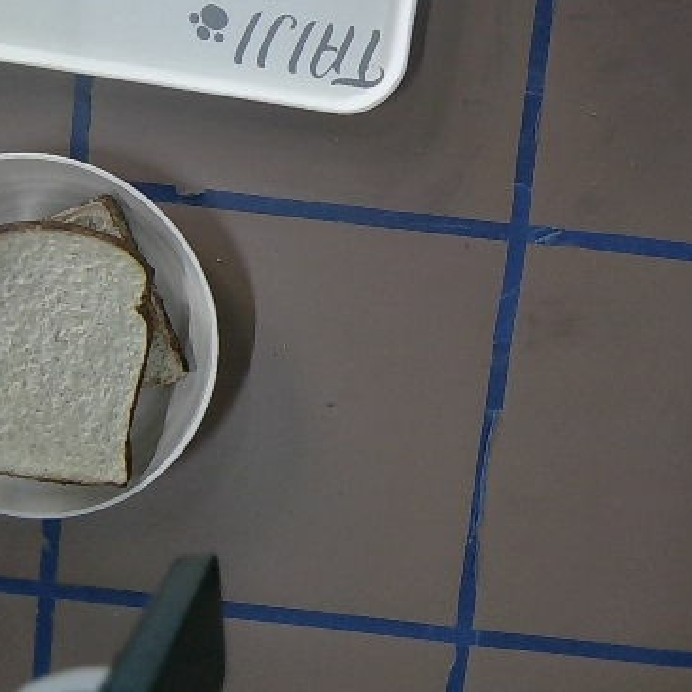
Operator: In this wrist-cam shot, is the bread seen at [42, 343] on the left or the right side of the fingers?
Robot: Left
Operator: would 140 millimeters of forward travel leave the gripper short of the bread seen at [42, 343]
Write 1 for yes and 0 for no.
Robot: 1
